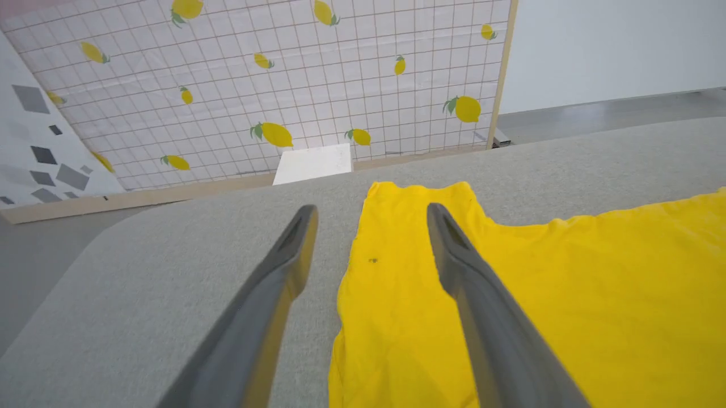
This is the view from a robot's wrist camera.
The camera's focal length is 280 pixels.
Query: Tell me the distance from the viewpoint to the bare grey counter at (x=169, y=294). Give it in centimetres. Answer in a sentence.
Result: The bare grey counter at (x=169, y=294) lies at roughly 25.7 centimeters from the camera.
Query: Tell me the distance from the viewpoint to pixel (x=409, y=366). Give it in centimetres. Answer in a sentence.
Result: Pixel (x=409, y=366) lies at roughly 17.3 centimeters from the camera.
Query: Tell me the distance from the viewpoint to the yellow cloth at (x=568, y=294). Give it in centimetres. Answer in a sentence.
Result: The yellow cloth at (x=568, y=294) lies at roughly 20.1 centimeters from the camera.
